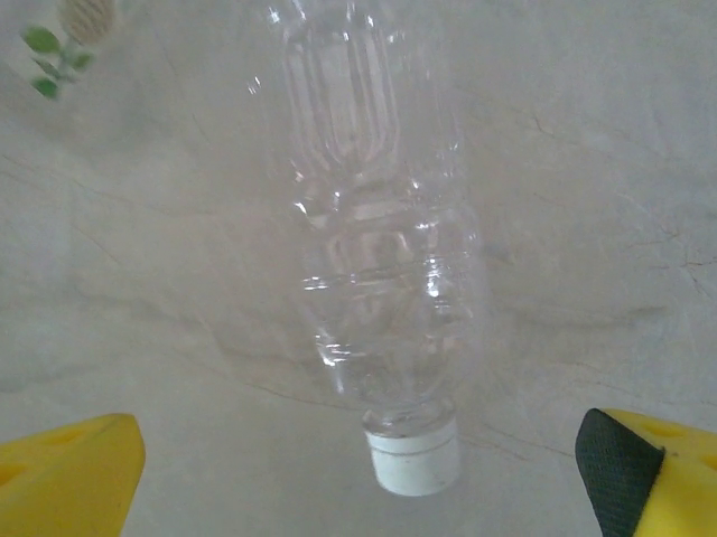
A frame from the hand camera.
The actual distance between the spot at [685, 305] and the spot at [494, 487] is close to 0.11 m.
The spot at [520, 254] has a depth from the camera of 0.18 m.
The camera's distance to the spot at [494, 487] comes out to 0.17 m.
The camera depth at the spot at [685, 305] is 0.19 m.
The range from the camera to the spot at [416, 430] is 0.16 m.
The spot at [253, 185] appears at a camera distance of 0.18 m.
